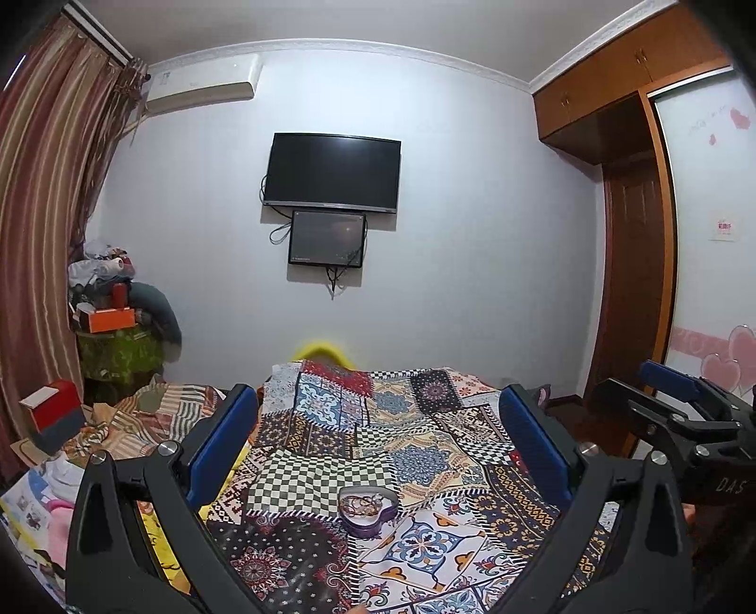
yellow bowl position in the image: Not visible
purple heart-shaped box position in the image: <367, 511>
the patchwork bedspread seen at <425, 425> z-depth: 677 mm
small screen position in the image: <327, 239>
